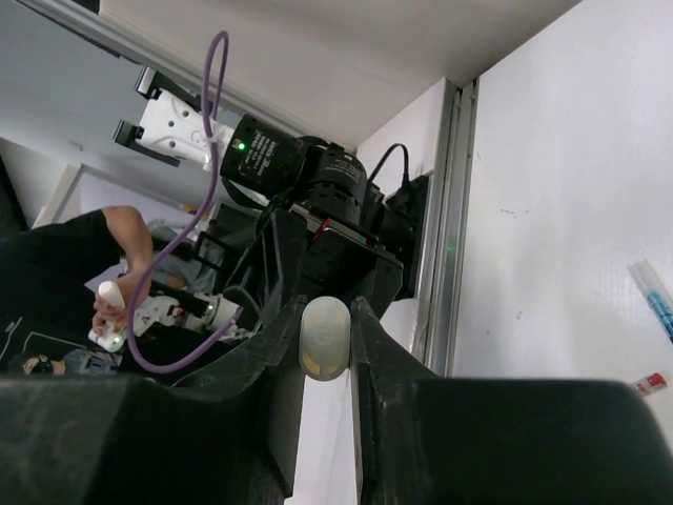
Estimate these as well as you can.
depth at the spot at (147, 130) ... 43.5 cm.
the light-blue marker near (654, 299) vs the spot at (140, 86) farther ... The spot at (140, 86).
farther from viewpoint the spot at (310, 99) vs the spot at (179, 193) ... The spot at (179, 193).
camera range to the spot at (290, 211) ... 25.0 cm.
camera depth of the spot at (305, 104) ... 82.9 cm.
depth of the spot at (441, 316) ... 50.1 cm.
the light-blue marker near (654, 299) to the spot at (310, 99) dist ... 67.7 cm.
